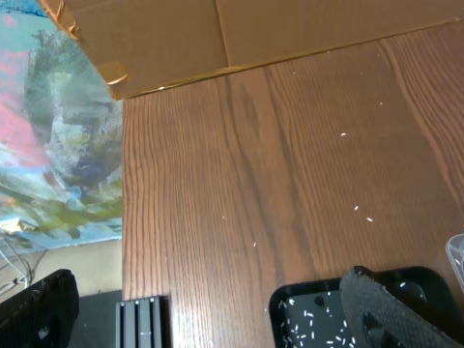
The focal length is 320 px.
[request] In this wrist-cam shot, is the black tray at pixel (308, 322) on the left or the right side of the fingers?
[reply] right
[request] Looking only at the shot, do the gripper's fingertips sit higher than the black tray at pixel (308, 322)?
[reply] yes
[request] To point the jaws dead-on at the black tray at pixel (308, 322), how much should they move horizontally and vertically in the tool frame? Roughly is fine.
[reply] 12cm right, 24cm down
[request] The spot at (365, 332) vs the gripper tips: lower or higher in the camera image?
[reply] lower
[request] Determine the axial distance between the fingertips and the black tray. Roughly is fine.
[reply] ~18cm
